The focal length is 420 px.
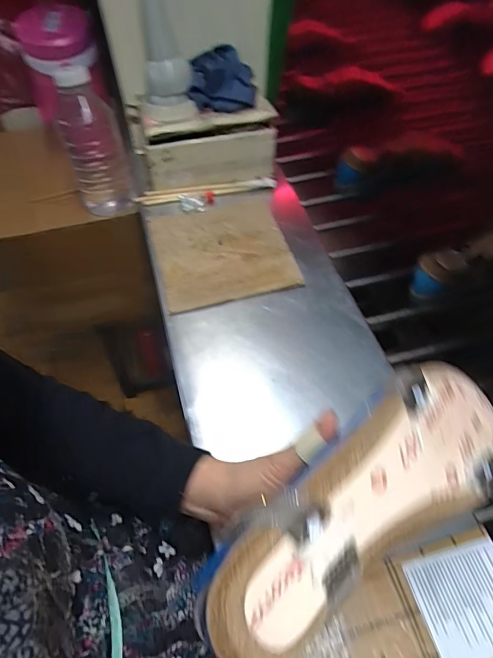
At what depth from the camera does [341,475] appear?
231mm

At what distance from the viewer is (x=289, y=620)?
203mm

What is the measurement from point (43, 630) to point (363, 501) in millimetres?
171

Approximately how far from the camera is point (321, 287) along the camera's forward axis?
0.543 meters

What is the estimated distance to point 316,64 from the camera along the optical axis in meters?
0.970

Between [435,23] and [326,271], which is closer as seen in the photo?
[326,271]

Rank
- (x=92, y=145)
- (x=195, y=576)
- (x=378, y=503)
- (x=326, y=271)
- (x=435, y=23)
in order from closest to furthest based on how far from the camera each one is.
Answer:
(x=378, y=503)
(x=195, y=576)
(x=326, y=271)
(x=92, y=145)
(x=435, y=23)

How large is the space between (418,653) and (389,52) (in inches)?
49.05

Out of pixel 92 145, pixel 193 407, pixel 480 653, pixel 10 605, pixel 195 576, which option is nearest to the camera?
pixel 10 605

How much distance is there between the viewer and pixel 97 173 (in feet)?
2.310

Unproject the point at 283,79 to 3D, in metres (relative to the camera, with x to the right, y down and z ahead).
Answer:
(0.073, -0.491, 0.824)

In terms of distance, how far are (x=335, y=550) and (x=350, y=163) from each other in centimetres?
63.3

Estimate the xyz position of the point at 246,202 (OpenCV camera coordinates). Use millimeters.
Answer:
(0, -195, 647)

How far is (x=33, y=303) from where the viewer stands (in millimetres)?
876

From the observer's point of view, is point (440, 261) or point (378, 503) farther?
point (440, 261)

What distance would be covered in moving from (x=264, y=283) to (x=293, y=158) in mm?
369

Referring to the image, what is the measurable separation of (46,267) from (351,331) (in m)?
0.612

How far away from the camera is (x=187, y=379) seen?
465 millimetres

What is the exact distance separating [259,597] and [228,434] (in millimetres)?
245

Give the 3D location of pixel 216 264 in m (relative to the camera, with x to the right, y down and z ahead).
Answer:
(-0.041, -0.087, 0.560)

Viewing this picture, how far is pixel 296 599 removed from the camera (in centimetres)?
20.8

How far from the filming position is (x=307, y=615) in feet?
0.680

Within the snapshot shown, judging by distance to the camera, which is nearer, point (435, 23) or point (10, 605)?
point (10, 605)
